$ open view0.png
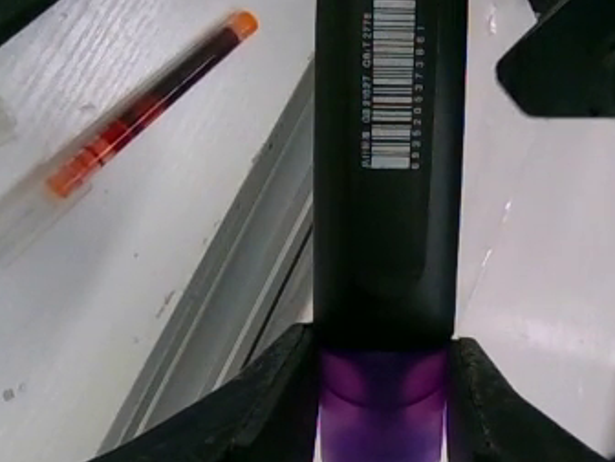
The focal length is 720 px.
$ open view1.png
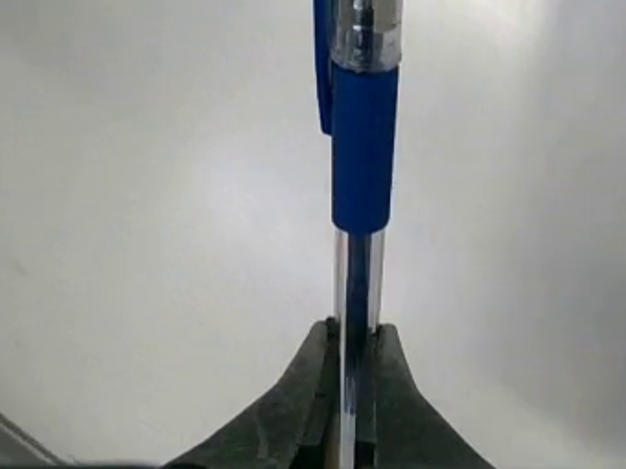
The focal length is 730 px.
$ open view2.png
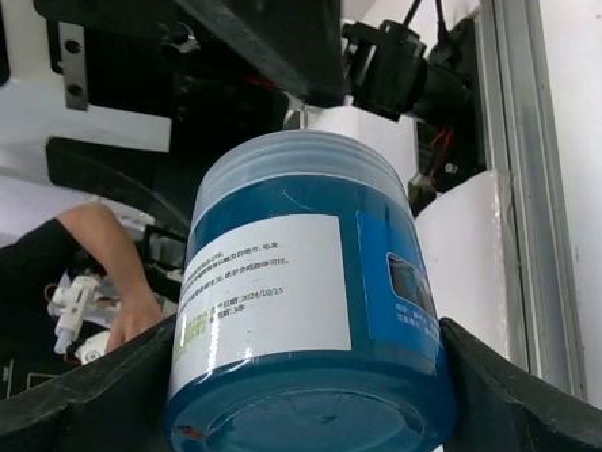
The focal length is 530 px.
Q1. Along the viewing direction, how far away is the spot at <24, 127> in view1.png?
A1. about 333mm

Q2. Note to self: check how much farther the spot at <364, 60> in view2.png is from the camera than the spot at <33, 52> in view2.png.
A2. about 286mm

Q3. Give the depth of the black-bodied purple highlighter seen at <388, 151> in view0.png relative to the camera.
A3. about 122mm

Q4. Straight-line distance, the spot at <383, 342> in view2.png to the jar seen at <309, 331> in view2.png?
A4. about 14mm

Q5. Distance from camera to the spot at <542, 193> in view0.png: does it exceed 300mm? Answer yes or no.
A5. yes

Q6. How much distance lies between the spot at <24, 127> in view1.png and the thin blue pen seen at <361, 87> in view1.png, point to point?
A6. about 262mm

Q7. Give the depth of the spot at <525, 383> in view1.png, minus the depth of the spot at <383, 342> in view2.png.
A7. 170mm

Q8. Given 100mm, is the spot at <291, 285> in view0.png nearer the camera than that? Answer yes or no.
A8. no

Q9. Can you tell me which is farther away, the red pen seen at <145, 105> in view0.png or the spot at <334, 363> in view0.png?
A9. the red pen seen at <145, 105> in view0.png

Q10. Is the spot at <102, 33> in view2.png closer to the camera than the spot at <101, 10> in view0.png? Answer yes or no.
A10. yes

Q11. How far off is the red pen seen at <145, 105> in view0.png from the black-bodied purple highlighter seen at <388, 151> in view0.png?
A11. about 178mm

